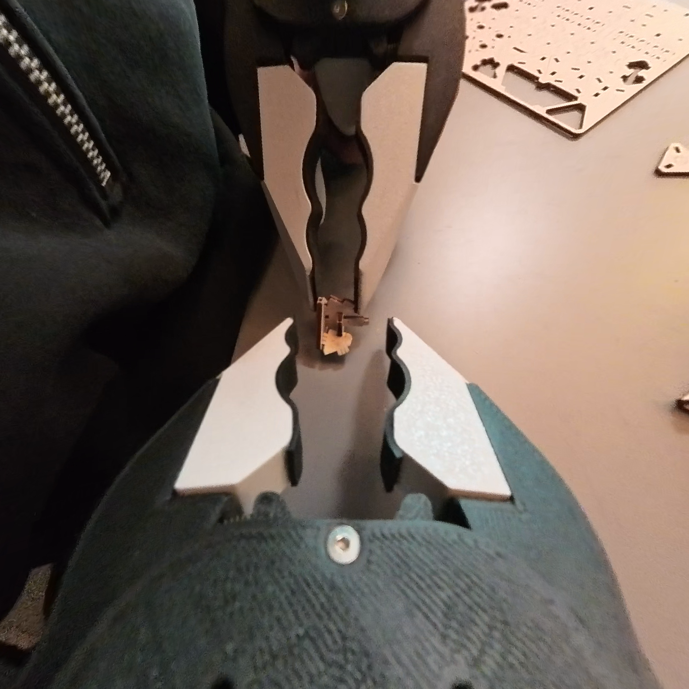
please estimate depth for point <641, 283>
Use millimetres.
166mm
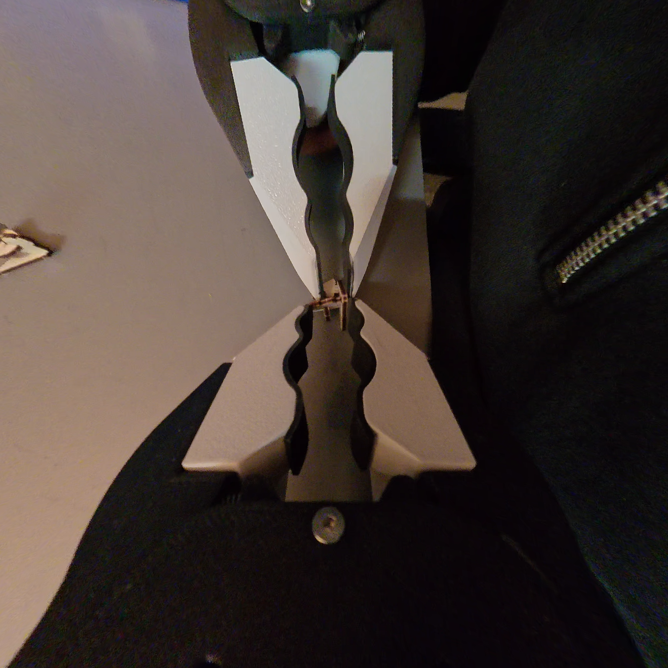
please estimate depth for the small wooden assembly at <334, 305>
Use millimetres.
152mm
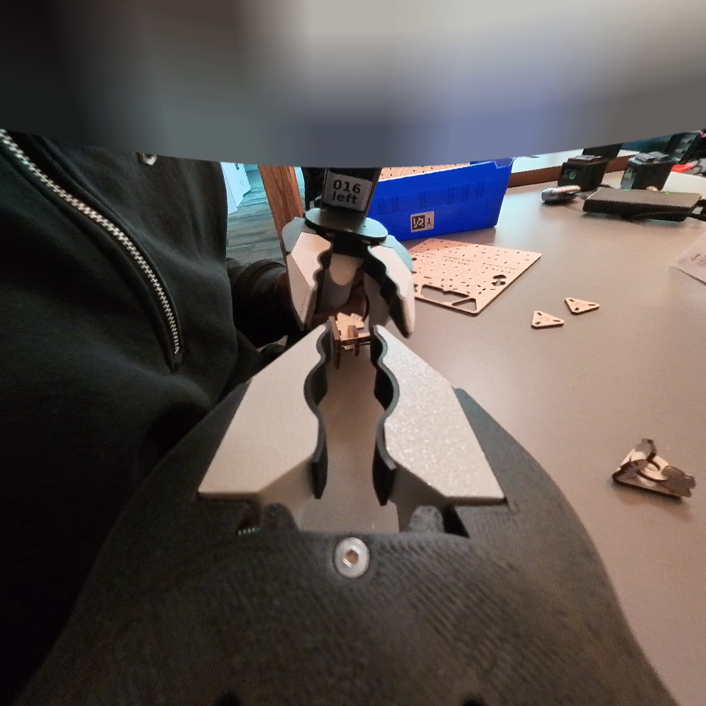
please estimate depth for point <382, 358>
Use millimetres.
108mm
